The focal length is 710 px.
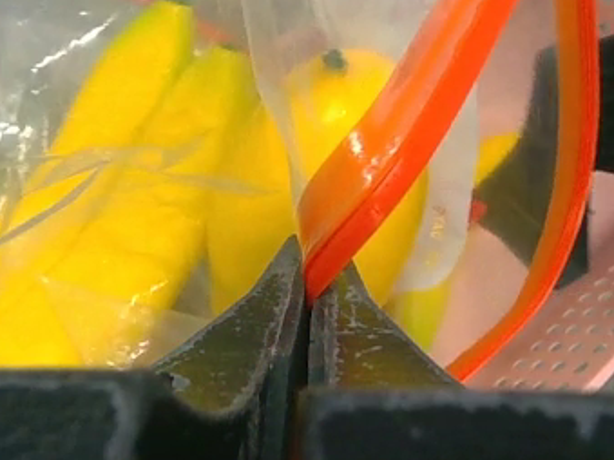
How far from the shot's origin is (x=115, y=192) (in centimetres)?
26.2

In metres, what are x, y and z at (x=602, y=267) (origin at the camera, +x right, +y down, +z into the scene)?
(0.171, 0.022, 0.403)

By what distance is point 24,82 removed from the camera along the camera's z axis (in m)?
0.315

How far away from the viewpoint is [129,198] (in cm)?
26.0

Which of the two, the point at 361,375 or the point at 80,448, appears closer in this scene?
the point at 80,448

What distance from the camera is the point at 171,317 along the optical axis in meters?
0.247

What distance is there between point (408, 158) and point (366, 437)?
0.266 feet

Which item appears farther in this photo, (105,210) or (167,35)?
(167,35)

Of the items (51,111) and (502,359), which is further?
(502,359)

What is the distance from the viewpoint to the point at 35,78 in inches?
12.45

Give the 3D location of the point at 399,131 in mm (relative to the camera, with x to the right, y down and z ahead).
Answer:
(15, -16, 114)

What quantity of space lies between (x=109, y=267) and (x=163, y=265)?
0.019 meters

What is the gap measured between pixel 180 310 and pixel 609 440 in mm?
224

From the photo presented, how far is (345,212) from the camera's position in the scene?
0.373 feet

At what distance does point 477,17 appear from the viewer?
116 millimetres

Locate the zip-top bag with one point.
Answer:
(44, 91)

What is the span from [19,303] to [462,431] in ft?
0.782

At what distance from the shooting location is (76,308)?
244 millimetres
